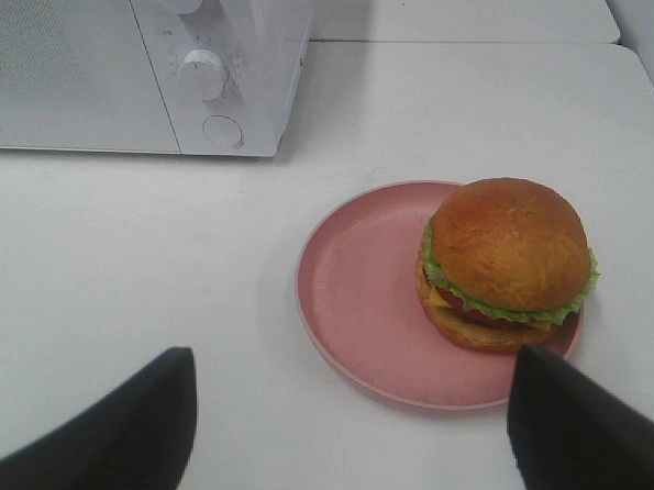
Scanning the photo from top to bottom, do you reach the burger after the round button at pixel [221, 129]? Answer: yes
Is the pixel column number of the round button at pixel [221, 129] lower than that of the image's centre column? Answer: yes
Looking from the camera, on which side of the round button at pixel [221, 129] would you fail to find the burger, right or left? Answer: left
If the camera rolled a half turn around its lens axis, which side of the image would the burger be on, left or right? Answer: left
